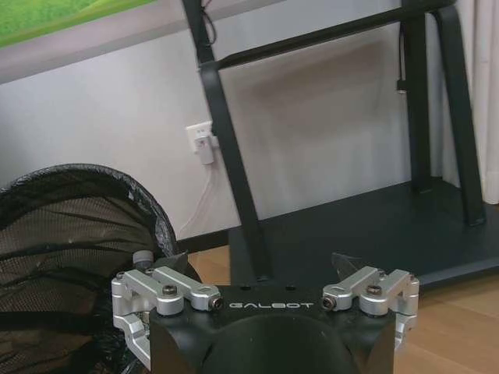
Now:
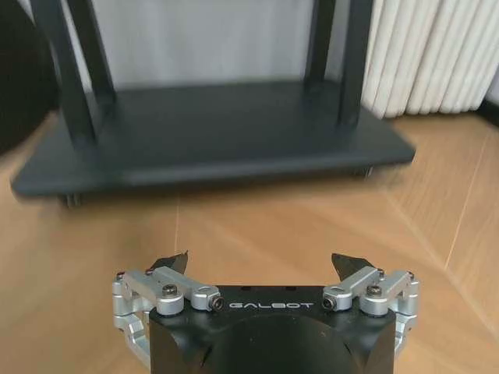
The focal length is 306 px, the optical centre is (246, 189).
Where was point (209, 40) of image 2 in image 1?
[323, 171]
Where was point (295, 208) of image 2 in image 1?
[459, 310]
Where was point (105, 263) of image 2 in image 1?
out of view
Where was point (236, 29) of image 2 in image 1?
[343, 158]
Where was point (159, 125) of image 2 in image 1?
[314, 252]
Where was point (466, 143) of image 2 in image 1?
out of view
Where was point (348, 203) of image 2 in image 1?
out of view
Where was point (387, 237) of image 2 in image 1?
out of view
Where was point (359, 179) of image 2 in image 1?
out of view
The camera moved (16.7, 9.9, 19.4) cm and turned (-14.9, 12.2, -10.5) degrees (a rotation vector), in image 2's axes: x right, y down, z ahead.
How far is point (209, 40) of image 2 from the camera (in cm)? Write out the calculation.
In image 1: (323, 171)
Lens distortion: small
Without the rotation = (323, 171) rotated by (14.9, -12.2, 10.5) degrees = (268, 99)
Parallax in x = 268 - 209 = 59 px
Pixels from centre = 268 - 246 = 22 px
Depth = (focal length * move right - pixels from centre * move ahead) / parallax = (306 * 16.7 - 22 * 19.4) / 59 = (5110.2 - 426.8) / 59 = 4683.4 / 59 = 79.4 cm
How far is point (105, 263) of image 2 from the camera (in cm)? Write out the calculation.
In image 1: out of view, so can't triangulate
Depth ≈ 45.5 cm
